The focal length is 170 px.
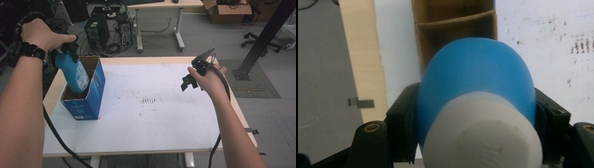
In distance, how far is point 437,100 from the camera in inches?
3.04

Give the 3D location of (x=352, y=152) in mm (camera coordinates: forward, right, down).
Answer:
(57, -31, 23)

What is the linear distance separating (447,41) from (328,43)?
3.081ft

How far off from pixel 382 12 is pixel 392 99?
19.6 centimetres

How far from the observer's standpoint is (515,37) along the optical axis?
0.353 meters

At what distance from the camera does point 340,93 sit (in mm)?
1040

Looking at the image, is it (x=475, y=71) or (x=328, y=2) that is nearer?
(x=475, y=71)

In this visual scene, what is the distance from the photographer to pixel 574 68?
0.358 m

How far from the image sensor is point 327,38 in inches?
38.90

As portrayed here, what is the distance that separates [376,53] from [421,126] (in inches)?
13.93

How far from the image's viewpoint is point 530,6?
0.341m

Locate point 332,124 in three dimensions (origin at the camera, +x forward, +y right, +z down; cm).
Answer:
(108.1, -71.1, 25.9)

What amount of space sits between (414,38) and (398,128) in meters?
0.330

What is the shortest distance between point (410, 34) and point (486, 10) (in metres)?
0.194

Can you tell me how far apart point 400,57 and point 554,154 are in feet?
1.177

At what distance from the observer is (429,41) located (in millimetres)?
285

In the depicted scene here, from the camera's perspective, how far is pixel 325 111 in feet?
3.499

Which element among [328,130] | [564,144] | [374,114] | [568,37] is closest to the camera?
[564,144]

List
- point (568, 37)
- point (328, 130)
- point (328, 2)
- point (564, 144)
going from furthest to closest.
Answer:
point (328, 130) > point (328, 2) > point (568, 37) > point (564, 144)

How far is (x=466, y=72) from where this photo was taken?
0.076 metres

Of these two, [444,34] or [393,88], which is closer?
[444,34]

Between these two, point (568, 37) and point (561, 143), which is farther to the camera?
point (568, 37)

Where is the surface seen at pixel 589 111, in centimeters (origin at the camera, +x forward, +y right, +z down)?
(37.3, 32.7, 6.1)
